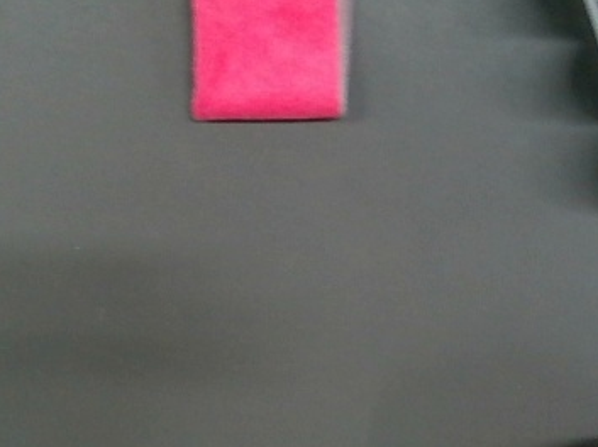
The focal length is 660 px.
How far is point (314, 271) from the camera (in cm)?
57.2
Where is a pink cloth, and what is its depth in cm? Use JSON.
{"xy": [270, 16], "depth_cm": 50.0}
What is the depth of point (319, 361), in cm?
59.4
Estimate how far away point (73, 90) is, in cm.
54.5
